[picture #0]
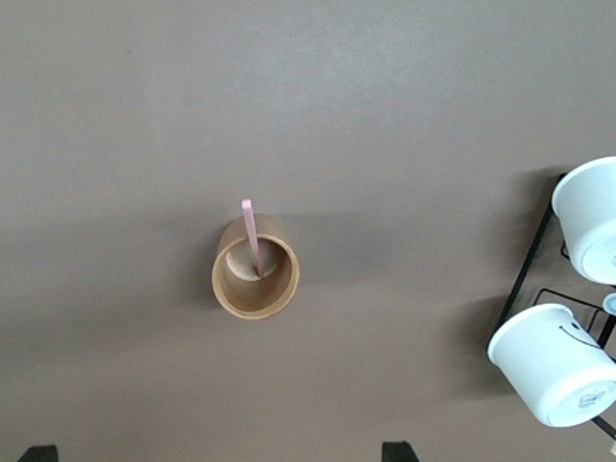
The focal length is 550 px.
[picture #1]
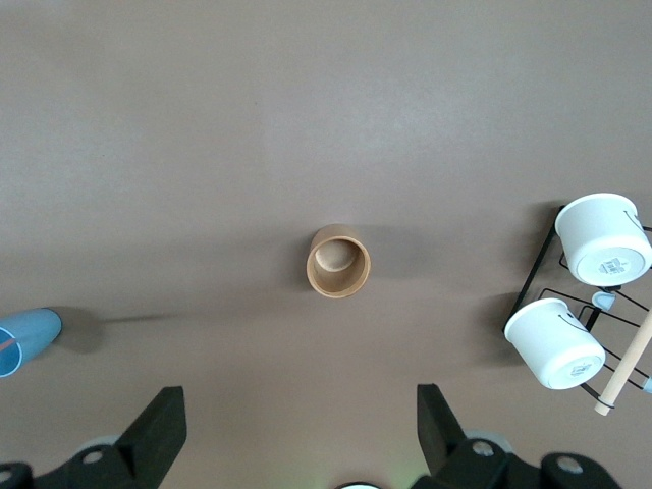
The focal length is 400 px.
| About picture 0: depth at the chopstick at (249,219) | 51.6 centimeters |
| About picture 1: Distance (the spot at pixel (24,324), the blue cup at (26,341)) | 3.2 centimeters |
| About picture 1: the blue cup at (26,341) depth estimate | 55.5 centimeters |
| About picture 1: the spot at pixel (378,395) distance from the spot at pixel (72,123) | 65.0 centimeters |
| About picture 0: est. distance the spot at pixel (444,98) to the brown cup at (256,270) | 27.9 centimeters |
